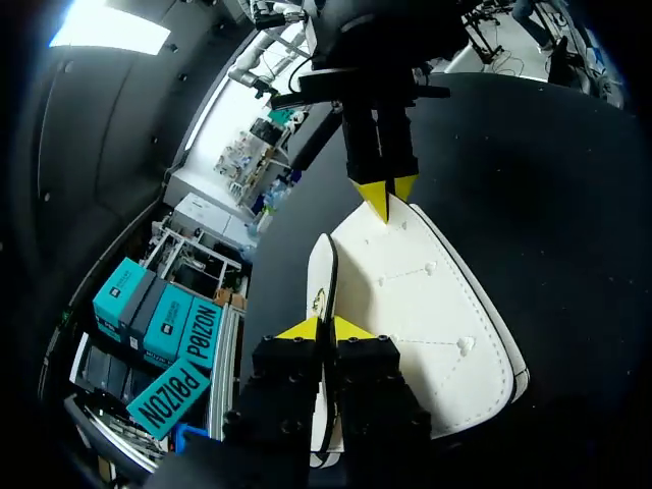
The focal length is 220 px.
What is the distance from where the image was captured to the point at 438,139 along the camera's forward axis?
0.222 metres

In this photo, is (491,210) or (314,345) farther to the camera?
(491,210)

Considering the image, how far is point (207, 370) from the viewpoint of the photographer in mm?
653

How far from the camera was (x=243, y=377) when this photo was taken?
37.6cm

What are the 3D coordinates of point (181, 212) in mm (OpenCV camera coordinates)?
(-2719, -574, 3405)

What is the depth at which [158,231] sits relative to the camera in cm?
296.7

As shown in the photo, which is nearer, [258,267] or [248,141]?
[258,267]

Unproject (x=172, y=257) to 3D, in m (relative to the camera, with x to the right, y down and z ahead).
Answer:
(-2.400, 0.228, 2.769)

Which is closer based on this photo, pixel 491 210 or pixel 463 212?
pixel 491 210

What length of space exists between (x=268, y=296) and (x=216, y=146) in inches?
197.64

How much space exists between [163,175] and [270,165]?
263.5cm

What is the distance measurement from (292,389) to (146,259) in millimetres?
3644

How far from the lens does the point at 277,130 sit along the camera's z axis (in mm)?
3926

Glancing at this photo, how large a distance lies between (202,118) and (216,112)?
35.3 cm

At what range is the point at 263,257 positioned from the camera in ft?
2.119

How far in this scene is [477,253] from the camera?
0.137 meters

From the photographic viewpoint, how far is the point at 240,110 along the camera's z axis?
3.814 metres
